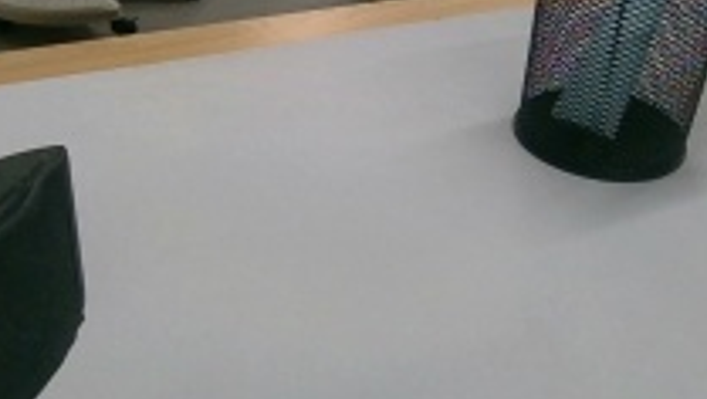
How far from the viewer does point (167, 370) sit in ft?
0.771

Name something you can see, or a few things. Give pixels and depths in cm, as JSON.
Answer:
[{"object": "cup", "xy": [624, 52], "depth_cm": 30.0}]

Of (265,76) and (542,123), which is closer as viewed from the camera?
(542,123)

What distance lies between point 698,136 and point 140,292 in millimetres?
279

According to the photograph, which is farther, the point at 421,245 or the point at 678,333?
the point at 421,245

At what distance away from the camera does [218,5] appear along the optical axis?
84.39 inches

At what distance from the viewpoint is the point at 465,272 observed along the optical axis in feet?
0.916

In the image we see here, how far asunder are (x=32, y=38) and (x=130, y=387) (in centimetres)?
186.8

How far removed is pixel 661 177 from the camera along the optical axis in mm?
338

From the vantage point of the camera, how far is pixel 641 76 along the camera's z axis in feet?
1.003

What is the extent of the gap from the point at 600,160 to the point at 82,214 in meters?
0.224

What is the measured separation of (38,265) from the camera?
0.267 feet

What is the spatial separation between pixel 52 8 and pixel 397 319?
179.8 centimetres

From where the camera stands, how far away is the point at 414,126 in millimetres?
368

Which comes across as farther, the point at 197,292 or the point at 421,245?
the point at 421,245

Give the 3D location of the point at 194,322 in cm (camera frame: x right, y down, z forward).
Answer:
(-5.4, 4.1, 25.2)

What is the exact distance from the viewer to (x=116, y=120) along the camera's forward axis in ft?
1.191

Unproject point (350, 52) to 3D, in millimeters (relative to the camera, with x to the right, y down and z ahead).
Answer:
(-2, -90, 441)
